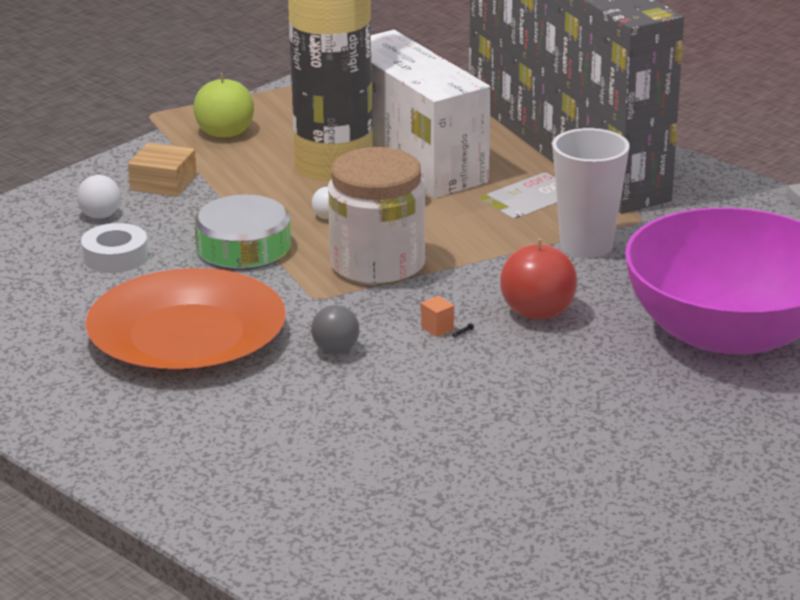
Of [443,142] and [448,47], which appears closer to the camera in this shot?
[443,142]

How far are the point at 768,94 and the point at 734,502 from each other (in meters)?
3.008

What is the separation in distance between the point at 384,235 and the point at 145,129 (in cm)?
258.5

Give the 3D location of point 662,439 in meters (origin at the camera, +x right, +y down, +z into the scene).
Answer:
(0.200, 0.106, 1.537)

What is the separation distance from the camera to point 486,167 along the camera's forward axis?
1909mm

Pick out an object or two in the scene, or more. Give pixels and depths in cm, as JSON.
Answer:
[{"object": "box", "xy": [586, 78], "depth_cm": 185.8}]

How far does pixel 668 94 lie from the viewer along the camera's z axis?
182.2 centimetres

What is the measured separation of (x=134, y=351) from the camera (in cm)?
164.1

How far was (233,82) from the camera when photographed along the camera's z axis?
6.548ft

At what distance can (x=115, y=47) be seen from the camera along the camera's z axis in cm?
462.0

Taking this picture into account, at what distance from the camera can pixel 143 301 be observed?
170.8cm

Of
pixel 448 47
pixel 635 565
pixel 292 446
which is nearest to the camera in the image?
pixel 635 565

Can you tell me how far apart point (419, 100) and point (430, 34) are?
9.326ft

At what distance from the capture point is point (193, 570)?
140.1 centimetres

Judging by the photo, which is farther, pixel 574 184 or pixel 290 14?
pixel 290 14

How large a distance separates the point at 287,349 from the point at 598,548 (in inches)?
14.11

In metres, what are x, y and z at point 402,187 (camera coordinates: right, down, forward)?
(0.002, -0.095, 1.706)

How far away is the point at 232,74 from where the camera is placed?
4480 millimetres
